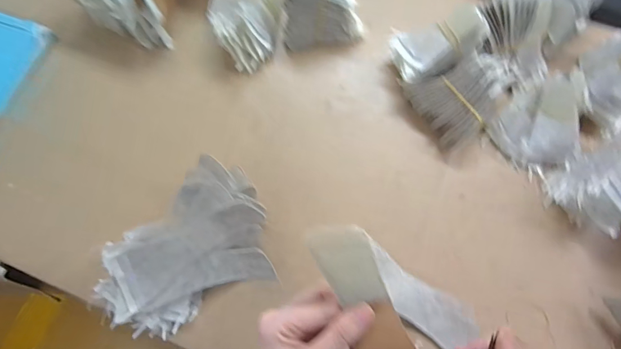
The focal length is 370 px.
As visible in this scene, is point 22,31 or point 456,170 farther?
point 22,31

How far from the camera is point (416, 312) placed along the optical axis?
1.280ft

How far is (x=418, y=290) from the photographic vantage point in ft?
1.30

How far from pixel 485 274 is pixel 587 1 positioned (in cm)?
35.9

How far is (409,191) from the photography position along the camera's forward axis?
1.463ft

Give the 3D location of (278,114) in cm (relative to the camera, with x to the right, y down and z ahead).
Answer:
(-4.2, -7.9, 48.8)

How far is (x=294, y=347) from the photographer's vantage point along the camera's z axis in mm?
255

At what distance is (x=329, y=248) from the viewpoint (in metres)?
0.25

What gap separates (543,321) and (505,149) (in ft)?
0.66

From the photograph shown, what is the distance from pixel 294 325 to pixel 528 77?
418 millimetres

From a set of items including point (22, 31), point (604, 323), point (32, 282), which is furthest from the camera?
point (22, 31)

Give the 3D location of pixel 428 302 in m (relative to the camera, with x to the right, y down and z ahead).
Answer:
(0.130, 0.141, 0.395)

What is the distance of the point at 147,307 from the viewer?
39.1 centimetres

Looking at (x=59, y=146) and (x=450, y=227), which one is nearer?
(x=450, y=227)

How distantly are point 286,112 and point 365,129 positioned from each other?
0.11 m

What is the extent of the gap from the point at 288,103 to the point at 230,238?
196 mm

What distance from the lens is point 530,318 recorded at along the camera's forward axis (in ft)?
1.28

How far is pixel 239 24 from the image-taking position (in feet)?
1.54

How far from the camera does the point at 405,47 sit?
0.45 meters

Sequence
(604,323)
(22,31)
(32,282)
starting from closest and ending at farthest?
(604,323) < (32,282) < (22,31)

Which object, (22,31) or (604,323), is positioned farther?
(22,31)

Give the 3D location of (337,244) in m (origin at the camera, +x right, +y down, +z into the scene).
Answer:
(0.019, 0.048, 0.248)

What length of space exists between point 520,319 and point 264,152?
13.96 inches
